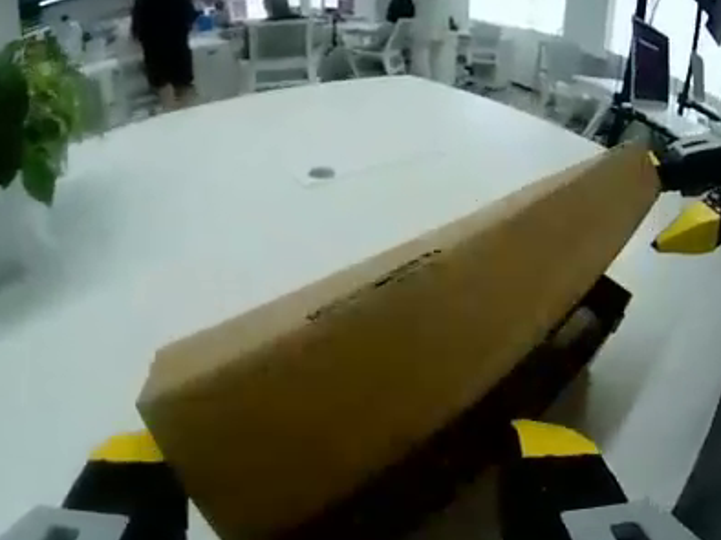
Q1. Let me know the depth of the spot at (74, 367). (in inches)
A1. ~10.9 inches

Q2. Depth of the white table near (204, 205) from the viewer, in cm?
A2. ~49.7 centimetres

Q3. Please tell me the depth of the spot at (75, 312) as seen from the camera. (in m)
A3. ~0.330 metres

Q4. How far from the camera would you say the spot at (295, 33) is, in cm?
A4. ~231.3 centimetres

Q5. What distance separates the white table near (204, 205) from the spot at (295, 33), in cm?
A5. ~240.2 centimetres

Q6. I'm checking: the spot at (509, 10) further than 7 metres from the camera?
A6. No

